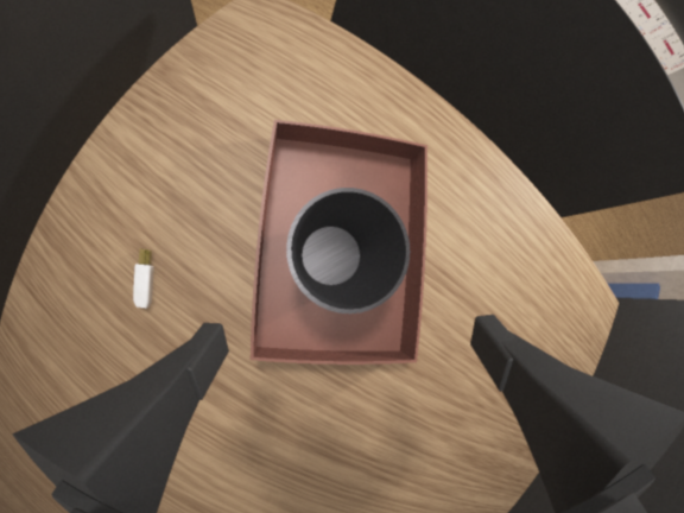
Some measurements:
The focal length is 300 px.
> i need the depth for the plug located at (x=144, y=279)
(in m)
about 0.236 metres
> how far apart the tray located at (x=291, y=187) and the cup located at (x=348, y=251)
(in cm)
about 8.3 centimetres
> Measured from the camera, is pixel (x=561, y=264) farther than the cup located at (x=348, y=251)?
yes
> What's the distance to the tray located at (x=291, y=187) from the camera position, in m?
about 0.279 metres
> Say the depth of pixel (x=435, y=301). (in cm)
about 30.7 centimetres
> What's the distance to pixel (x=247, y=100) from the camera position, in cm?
about 27.6 centimetres
